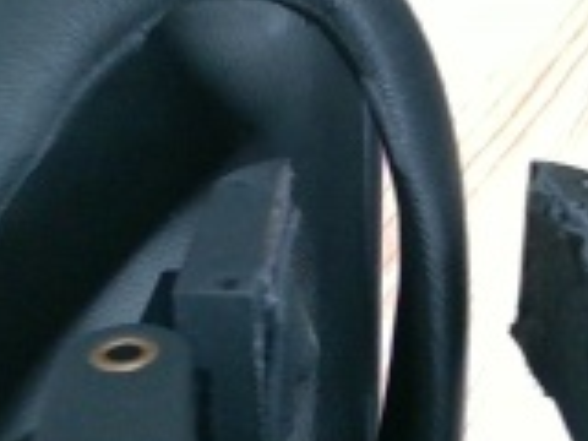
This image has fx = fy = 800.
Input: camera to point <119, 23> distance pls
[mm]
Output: Point <119, 23> appears at a camera distance of 76 mm.
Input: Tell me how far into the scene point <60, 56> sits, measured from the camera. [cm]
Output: The camera is separated from point <60, 56> by 7.3 cm.
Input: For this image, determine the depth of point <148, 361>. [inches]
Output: From the viewpoint of this photo, point <148, 361> is 2.7 in away.
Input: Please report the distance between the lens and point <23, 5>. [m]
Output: From where the picture was taken, point <23, 5> is about 0.074 m away.
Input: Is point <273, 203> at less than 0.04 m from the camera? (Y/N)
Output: N
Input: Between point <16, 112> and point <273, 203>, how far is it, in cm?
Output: The distance from point <273, 203> to point <16, 112> is 2.7 cm.
